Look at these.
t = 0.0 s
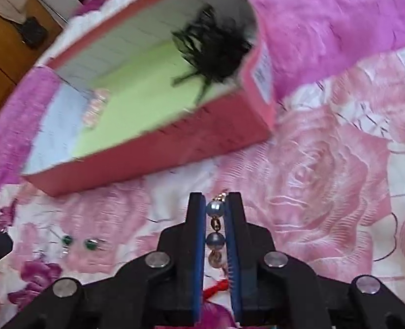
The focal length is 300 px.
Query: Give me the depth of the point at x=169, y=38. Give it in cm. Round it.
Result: Roughly 32 centimeters.
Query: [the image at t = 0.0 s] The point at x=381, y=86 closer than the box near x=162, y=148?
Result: Yep.
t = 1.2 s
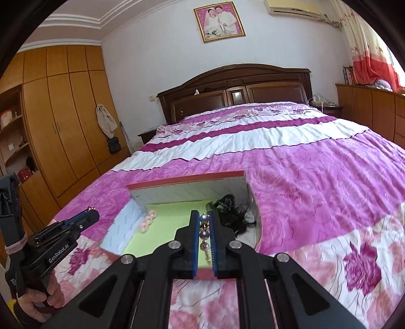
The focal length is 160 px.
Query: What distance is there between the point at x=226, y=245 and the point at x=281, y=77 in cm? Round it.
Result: Around 207 centimeters, point to point.
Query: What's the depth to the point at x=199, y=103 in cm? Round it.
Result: Looks like 178 centimeters.
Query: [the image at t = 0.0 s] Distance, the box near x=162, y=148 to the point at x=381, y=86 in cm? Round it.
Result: Approximately 16 centimeters.
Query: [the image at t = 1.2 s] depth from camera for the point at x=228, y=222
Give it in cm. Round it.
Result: The depth is 24 centimeters.
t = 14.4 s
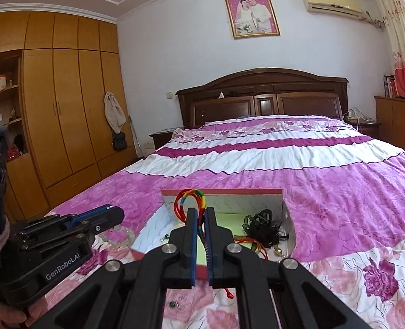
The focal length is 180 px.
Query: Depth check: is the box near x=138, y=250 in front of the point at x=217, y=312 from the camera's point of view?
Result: Nope.
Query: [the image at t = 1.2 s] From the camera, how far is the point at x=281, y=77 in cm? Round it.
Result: Its depth is about 145 centimeters.
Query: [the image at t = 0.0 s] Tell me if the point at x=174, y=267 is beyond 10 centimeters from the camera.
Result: Nope.
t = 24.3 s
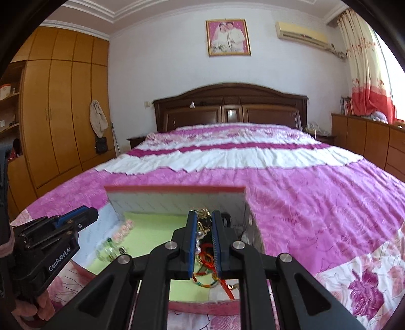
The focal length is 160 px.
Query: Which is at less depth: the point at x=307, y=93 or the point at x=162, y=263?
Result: The point at x=162, y=263, I think.
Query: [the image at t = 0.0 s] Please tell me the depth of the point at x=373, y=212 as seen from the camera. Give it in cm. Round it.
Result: Its depth is about 13 centimeters.
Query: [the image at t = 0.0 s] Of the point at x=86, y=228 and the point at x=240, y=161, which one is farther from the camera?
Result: The point at x=86, y=228 is more distant.
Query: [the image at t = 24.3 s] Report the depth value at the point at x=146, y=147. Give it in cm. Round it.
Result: Looks like 110 centimeters.
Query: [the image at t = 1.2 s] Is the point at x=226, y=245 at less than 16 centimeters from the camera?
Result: Yep.
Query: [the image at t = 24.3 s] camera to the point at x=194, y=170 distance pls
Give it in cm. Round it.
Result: That's 54 centimeters.
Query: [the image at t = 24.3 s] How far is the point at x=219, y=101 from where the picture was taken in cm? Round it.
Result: It's 176 centimeters away.
